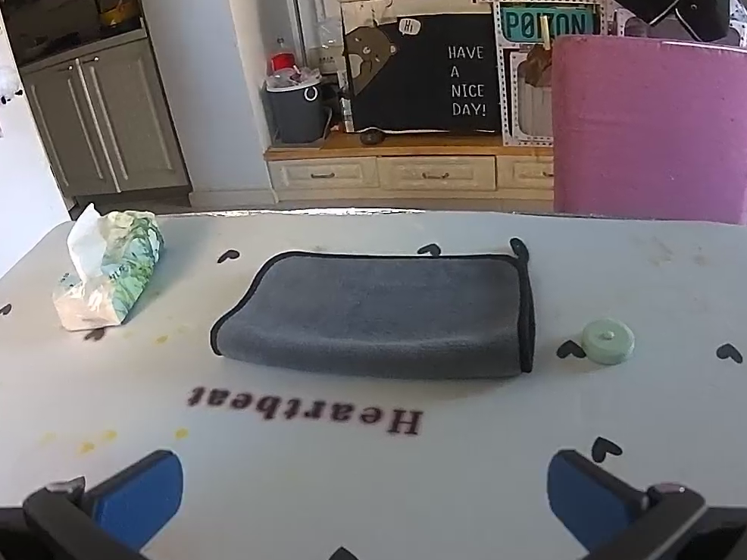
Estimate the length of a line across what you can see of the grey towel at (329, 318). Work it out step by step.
Physical size ≈ 30.0 cm
Edges: (215, 325), (532, 307)
Size in the image = √((532 - 215)² + (325 - 307)²) = 318 px
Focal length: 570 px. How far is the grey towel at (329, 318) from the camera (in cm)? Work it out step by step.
Depth = focal length · physical size / size in the image = 570 · 30.0 / 318 = 53.8 cm
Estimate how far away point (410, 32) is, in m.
1.95
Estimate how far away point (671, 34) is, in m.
1.57
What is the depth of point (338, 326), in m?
0.54
